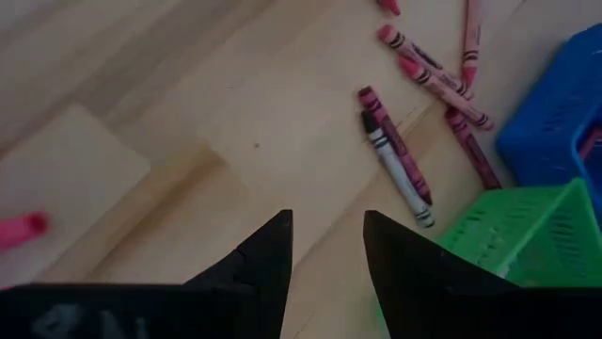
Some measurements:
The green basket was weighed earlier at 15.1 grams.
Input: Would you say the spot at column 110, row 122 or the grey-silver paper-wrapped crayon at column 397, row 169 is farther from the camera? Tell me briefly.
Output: That would be the grey-silver paper-wrapped crayon at column 397, row 169.
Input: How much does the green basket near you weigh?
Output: 15.1 grams
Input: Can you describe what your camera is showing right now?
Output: My dark gripper fingers are above a wooden surface with scattered crayons, beside a green basket and a blue one.
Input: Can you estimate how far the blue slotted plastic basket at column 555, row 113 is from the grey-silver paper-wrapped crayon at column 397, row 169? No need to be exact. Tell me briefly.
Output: That's roughly 11 cm.
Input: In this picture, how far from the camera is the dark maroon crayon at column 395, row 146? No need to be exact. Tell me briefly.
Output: Estimated at 19 cm.
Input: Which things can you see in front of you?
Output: Crayons, a green basket, a blue basket, a wooden surface
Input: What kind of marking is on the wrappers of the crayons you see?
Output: Dark bands near the ends
